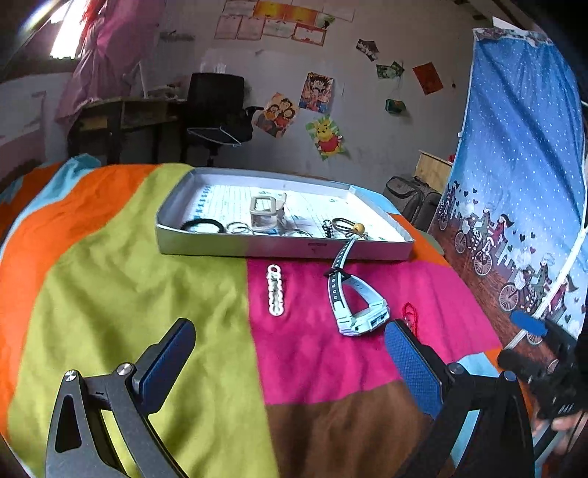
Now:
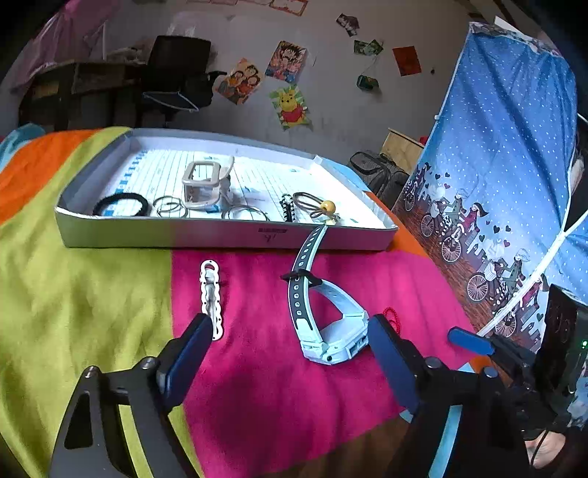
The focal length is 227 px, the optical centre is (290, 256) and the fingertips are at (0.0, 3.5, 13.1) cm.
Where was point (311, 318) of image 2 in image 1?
[344, 300]
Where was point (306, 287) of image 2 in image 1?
[340, 279]
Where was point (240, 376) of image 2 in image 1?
[294, 339]
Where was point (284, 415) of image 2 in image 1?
[323, 367]
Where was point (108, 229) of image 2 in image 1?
[199, 241]
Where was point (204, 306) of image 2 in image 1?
[270, 293]
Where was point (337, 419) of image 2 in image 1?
[361, 374]
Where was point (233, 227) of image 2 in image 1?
[290, 241]
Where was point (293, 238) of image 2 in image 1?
[332, 250]
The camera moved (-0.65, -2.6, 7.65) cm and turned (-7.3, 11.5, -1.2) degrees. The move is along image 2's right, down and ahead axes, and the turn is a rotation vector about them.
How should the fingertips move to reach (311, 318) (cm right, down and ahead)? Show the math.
Match in image 1: (344, 300)
Lens distortion: small
With the camera's turn undone = (344, 300) rotated by (7.3, -11.5, 1.2) degrees = (296, 270)
Disparity in y = 270 − 318 = -48 px
Pixels from centre = 270 − 256 = 14 px
Depth = (focal length × move down − pixels from centre × move ahead) / disparity = (227 × (-2.6) − 14 × 7.65) / (-48) = (-590.2 − 107.1) / (-48) = -697.3 / (-48) = 14.5 cm
Right of the camera ≈ 1.4 cm
Down from the camera ≈ 4.1 cm
Offset = (right, down, depth) − fingertips = (1.4, 4.1, 14.5) − (0.0, 3.5, 13.1) = (1.4, 0.6, 1.4) cm
Is that point where the fingertips would close? maybe
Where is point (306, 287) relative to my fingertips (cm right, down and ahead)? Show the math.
Match in image 1: (340, 279)
Lens distortion: small
With the camera's turn undone = (340, 279) rotated by (7.3, -11.5, 1.2) degrees = (293, 250)
Disparity in y = 250 − 287 = -37 px
Pixels from centre = 250 − 256 = -6 px
Depth = (focal length × move down − pixels from centre × move ahead) / disparity = (227 × (-2.6) − (-6) × 7.65) / (-37) = (-590.2 − (-45.9)) / (-37) = -544.3 / (-37) = 14.7 cm
Right of the camera = (x − centre x) × depth / focal length = (306 − 290) × 14.7 / 227 = 1.0 cm
Down from the camera = (y − centre y) × depth / focal length = (287 − 256) × 14.7 / 227 = 2.0 cm
Offset = (right, down, depth) − fingertips = (1.0, 2.0, 14.7) − (0.0, 3.5, 13.1) = (1.0, -1.5, 1.6) cm
Is that point where the fingertips would close? no
